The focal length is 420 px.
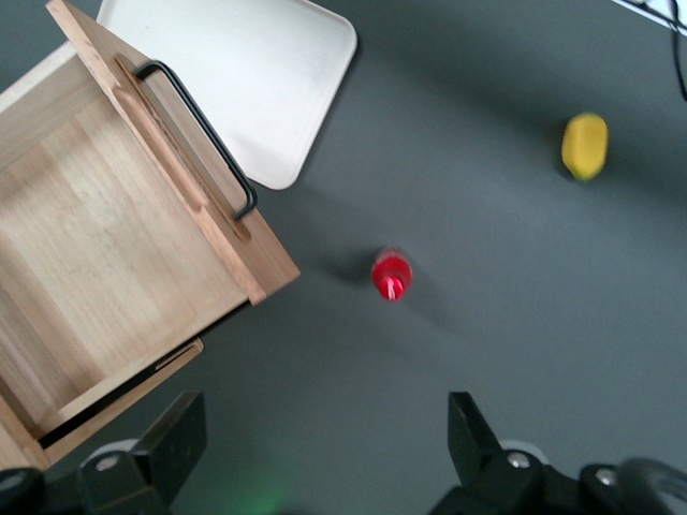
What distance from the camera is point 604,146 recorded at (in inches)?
21.62

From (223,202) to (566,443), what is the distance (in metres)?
0.645

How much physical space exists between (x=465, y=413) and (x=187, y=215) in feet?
1.284

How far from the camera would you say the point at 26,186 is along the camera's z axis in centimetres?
45.4

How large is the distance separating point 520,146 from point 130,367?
57.1cm

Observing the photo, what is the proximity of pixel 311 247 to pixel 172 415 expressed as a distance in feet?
1.750

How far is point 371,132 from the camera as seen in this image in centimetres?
61.8

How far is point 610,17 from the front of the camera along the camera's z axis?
564mm

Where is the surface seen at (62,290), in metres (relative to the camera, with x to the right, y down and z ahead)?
(-0.327, 0.037, 0.469)

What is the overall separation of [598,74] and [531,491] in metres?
0.658

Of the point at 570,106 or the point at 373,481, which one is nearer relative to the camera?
the point at 570,106

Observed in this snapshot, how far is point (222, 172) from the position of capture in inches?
15.42

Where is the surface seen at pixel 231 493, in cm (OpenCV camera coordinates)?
(-21.0, 42.1, 73.3)

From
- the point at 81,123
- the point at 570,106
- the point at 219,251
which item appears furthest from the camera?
the point at 570,106

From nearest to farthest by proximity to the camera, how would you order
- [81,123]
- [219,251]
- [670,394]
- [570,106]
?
[219,251]
[81,123]
[570,106]
[670,394]

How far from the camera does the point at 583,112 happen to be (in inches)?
23.04

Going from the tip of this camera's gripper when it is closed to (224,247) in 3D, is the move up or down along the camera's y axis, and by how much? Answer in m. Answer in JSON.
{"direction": "up", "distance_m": 0.062}

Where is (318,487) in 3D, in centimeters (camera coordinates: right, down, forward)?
(-5.3, 40.0, 71.4)

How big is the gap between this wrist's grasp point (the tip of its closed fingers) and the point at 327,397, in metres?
0.562

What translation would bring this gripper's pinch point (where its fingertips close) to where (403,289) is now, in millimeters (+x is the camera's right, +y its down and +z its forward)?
(71, -18, 311)

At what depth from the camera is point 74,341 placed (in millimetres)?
468

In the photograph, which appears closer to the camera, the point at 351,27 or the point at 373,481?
the point at 351,27

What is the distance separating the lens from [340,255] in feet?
2.134

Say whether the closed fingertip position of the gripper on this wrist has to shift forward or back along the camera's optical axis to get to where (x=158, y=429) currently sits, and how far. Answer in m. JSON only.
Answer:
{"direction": "back", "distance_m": 0.039}

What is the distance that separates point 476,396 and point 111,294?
1.783ft

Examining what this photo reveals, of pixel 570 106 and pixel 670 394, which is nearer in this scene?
pixel 570 106

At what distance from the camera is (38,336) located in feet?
1.491
